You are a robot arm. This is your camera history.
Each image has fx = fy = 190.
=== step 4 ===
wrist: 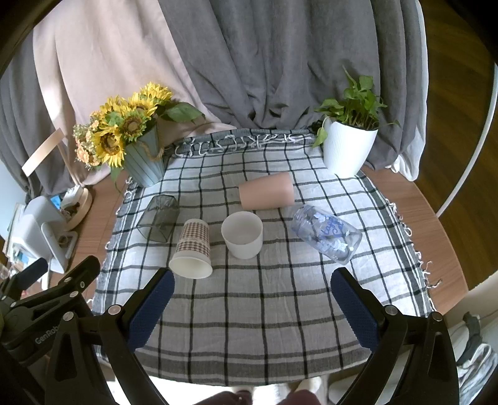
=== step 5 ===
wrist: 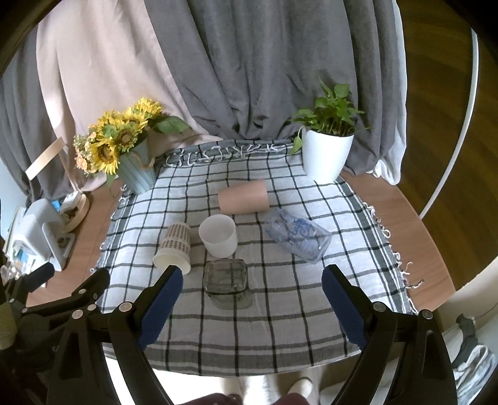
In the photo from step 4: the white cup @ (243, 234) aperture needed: 0.065 m
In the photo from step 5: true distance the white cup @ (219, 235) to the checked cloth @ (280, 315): 0.175 m
